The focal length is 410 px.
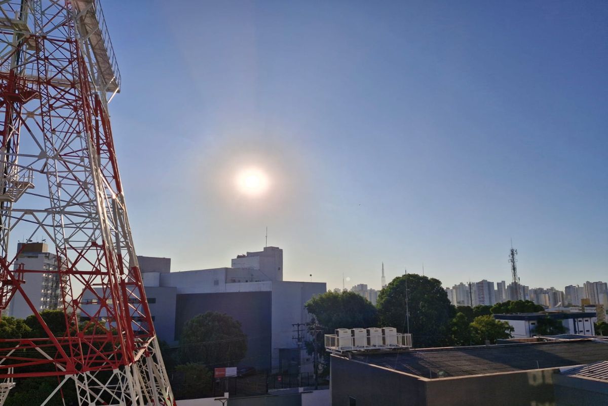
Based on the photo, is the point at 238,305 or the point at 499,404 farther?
the point at 238,305

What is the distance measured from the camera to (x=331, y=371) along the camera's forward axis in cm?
1917

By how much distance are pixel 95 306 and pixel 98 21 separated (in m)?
39.6

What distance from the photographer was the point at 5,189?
1459 cm

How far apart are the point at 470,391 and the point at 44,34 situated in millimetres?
19295

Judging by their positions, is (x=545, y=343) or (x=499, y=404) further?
(x=545, y=343)

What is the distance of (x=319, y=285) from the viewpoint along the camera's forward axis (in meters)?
56.5

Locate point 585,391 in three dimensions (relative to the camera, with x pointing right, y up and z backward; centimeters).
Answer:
(888, -592, -1295)

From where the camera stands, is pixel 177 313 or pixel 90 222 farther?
pixel 177 313

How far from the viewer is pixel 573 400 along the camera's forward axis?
13.4 meters

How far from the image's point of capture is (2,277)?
13.2 m

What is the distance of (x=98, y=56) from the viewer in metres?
18.1

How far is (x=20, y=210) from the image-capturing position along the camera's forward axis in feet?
45.0

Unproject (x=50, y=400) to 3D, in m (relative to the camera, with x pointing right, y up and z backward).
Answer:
(-15.91, -12.40, -25.78)

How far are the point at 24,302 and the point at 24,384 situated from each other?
36.0 m

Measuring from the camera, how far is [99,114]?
17.5m

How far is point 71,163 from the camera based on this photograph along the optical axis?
45.8 feet

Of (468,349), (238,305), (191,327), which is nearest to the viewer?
(468,349)

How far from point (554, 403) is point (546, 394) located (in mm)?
365

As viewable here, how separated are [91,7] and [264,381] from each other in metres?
37.6

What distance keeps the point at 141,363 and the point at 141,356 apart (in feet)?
6.33

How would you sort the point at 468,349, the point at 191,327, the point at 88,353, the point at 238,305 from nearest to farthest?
1. the point at 88,353
2. the point at 468,349
3. the point at 191,327
4. the point at 238,305

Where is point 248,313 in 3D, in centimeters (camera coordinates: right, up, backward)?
(-683, -1345, -5006)
